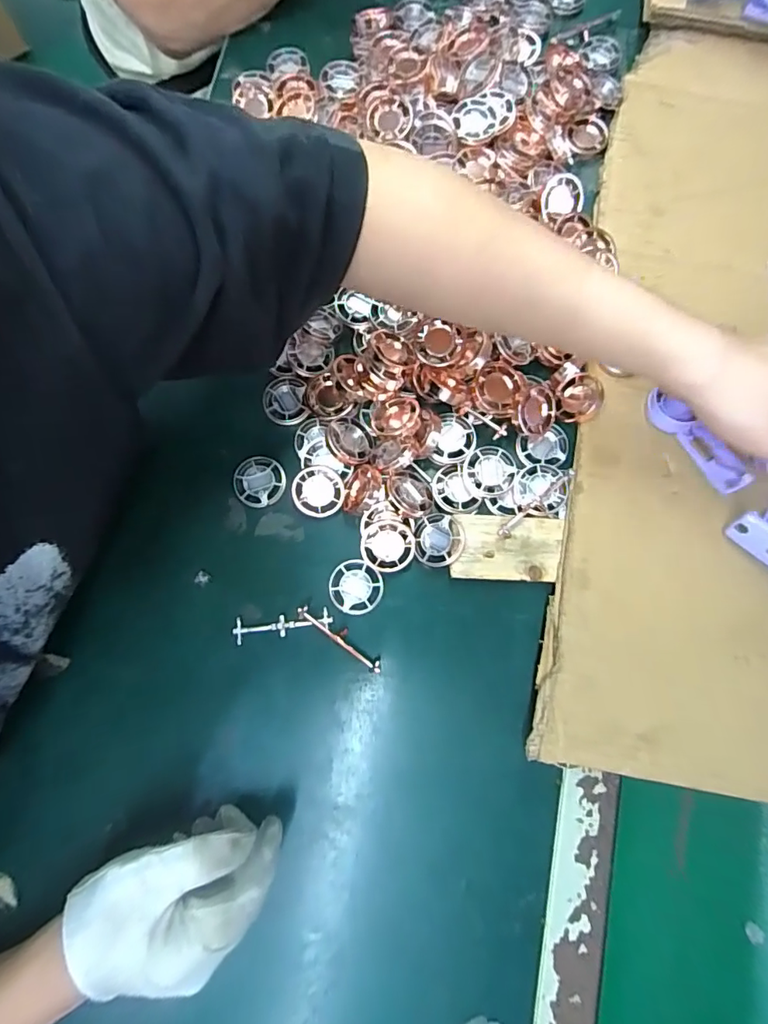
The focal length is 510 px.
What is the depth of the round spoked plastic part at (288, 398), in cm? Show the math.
Edge pixels: (285, 375), (285, 426)
Physical span ≈ 4.0 cm
Apparent span = 426 − 375 = 51 px
Depth = focal length × physical span / apparent span = 510 × 4.0 / 51 = 40.0 cm
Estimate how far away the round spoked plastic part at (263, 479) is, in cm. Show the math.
Edge pixels: (232, 482), (286, 482)
Physical span ≈ 4.2 cm
Apparent span = 286 − 232 = 54 px
Depth = focal length × physical span / apparent span = 510 × 4.2 / 54 = 39.7 cm
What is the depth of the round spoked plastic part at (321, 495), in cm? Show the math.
Edge pixels: (291, 492), (345, 492)
Physical span ≈ 4.1 cm
Apparent span = 345 − 291 = 54 px
Depth = focal length × physical span / apparent span = 510 × 4.1 / 54 = 38.7 cm
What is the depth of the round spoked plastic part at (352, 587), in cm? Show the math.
Edge pixels: (356, 559), (356, 616)
Physical span ≈ 4.2 cm
Apparent span = 616 − 559 = 57 px
Depth = focal length × physical span / apparent span = 510 × 4.2 / 57 = 37.6 cm
